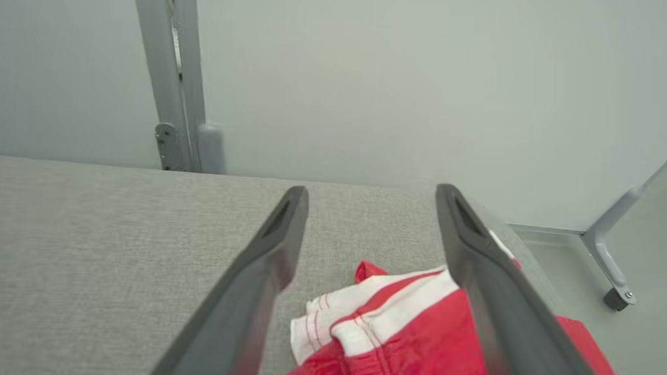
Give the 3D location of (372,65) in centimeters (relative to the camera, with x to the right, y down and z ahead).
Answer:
(6.4, -20.0, 51.1)

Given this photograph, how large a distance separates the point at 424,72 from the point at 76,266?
504mm

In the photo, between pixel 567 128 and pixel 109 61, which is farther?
pixel 567 128

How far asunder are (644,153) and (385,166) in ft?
1.996

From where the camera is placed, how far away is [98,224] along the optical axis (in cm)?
25.0

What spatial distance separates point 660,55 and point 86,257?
851mm

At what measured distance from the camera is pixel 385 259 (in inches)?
10.80

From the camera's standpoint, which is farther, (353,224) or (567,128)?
(567,128)

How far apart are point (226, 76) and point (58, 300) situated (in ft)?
1.309

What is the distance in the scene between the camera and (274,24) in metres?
0.463

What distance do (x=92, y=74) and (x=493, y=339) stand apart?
62.5 centimetres

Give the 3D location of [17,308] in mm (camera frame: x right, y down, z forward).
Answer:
(-184, 71, 196)

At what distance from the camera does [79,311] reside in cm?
20.1

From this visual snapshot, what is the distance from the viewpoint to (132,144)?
1.935ft

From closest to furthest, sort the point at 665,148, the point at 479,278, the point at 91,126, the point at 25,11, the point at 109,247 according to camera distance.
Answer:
1. the point at 479,278
2. the point at 109,247
3. the point at 25,11
4. the point at 91,126
5. the point at 665,148

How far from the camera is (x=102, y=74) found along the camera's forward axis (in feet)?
1.635

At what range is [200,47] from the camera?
0.484 metres

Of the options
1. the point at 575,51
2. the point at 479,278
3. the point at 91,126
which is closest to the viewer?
the point at 479,278

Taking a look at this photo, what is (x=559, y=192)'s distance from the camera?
739 millimetres

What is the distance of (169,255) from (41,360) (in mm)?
85

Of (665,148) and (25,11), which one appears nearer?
(25,11)

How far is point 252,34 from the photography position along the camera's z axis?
472 mm

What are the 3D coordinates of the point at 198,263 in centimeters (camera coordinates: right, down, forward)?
(-9.6, 5.4, 23.9)
